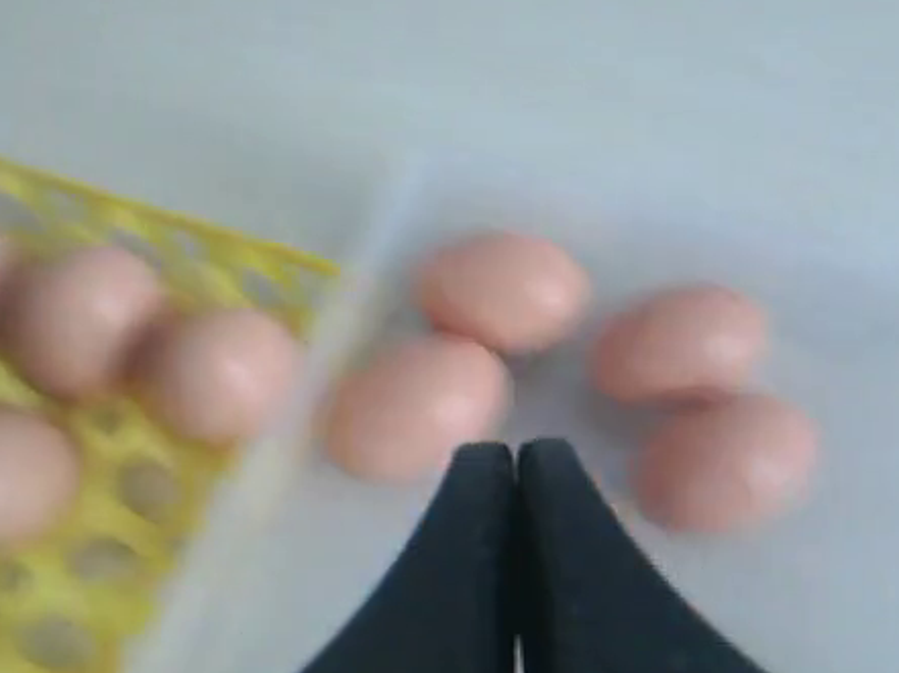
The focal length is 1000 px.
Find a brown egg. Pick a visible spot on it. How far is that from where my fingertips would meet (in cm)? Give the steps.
Where the fingertips would meet: pixel (513, 517), depth ~ 12.0 cm
Brown egg: pixel (728, 463), depth ~ 29.6 cm
Ahead = object depth - fingertip depth = 29.6 - 12.0 = 17.6 cm
Right of the fingertips ~ 6.6 cm
Down from the fingertips ~ 3.3 cm
Total distance = sqrt(ahead**2 + right**2 + down**2) = sqrt(17.6**2 + 6.6**2 + 3.3**2) = 19.1 cm
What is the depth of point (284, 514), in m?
0.32
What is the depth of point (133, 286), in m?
0.28
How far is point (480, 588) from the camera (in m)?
0.09
